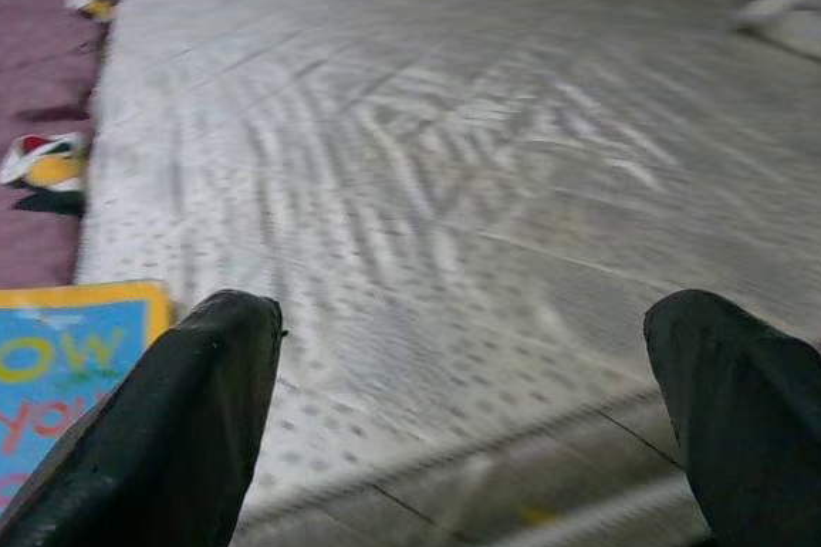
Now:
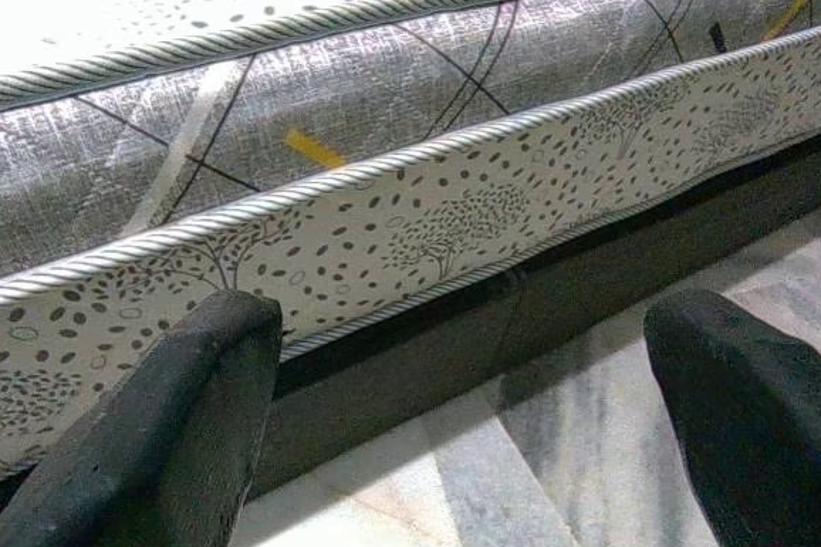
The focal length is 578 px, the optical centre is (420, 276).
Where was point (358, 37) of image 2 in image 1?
[579, 432]
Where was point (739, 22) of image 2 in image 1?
out of view
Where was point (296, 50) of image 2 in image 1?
[536, 447]
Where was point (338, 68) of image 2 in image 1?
[564, 458]
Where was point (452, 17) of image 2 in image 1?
[653, 407]
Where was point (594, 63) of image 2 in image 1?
hidden
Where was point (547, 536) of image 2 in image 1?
out of view
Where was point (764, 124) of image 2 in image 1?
out of view
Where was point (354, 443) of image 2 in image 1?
out of view
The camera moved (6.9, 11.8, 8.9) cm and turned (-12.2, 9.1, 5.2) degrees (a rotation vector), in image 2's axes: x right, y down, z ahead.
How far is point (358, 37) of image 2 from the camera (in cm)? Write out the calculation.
Same point in image 1: (579, 432)
Lens distortion: small
Without the rotation = (579, 432) rotated by (12.2, -9.1, -5.2) degrees = (487, 293)
Disparity in y = 293 − 37 = 256 px
Pixels from centre = 293 − 276 = 17 px
Depth = (focal length × move down − pixels from centre × move ahead) ÷ disparity = (578 × 11.8 − 17 × 8.9) ÷ 256 = (6820.4 − 151.3) ÷ 256 = 6669.1 ÷ 256 = 26.1 cm
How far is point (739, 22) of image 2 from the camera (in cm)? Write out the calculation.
Same point in image 1: out of view, so can't triangulate
Depth ≈ 37.6 cm
